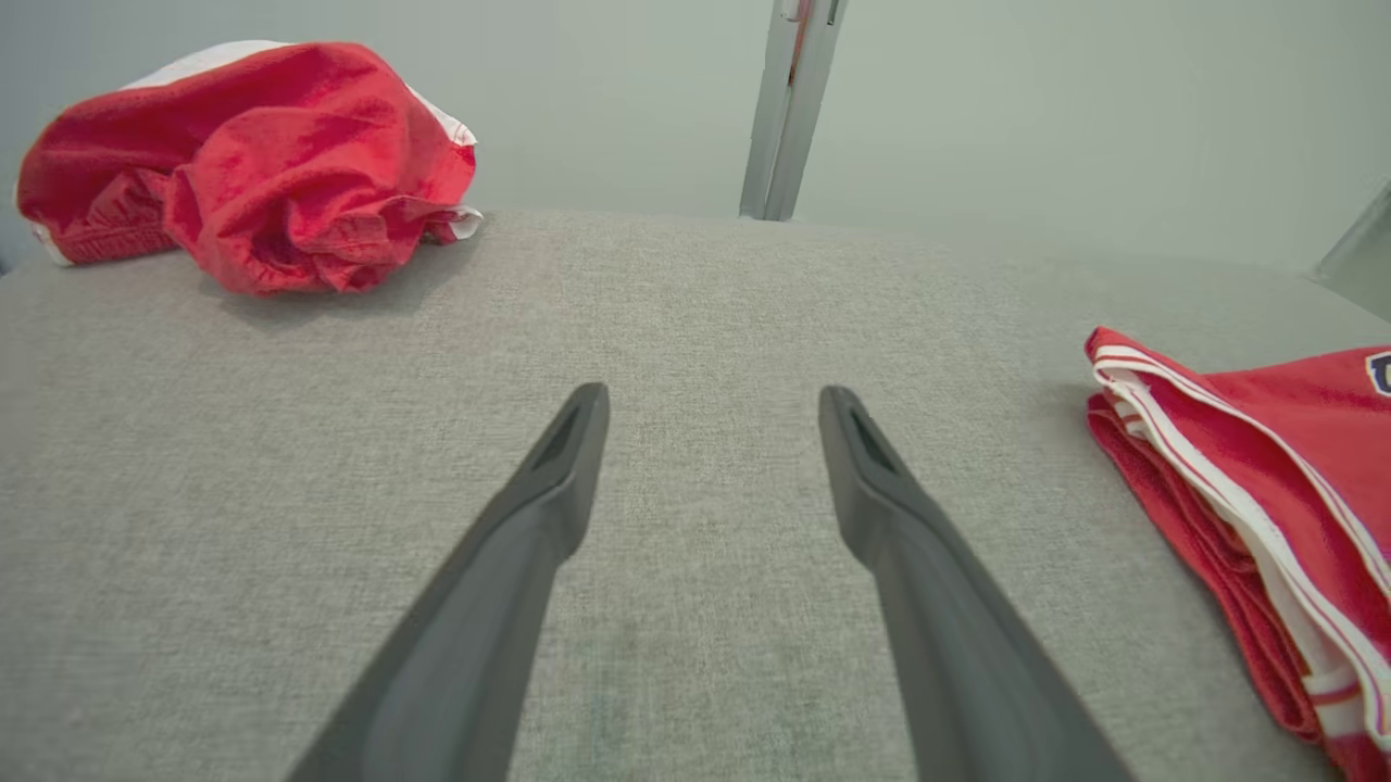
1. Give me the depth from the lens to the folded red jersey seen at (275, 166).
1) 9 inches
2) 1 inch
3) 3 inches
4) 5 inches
1
